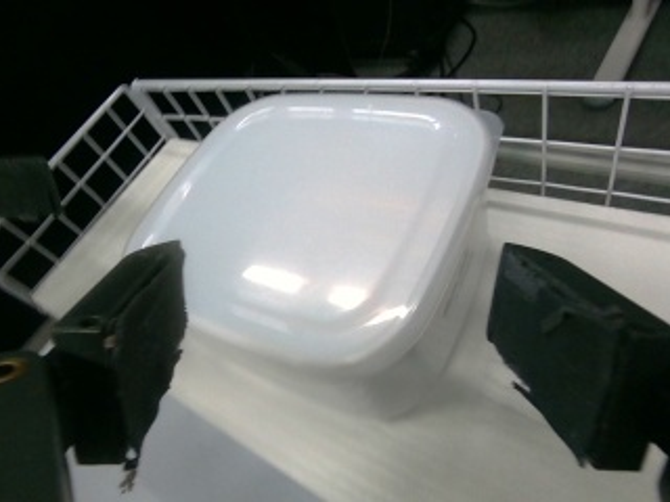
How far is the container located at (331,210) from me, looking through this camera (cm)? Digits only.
18.0
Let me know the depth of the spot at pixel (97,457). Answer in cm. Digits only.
7.0
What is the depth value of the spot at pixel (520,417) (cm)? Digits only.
16.1
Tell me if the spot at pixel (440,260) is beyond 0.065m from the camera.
yes
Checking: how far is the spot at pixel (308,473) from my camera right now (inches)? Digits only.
6.6
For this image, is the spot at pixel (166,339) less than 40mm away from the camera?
no
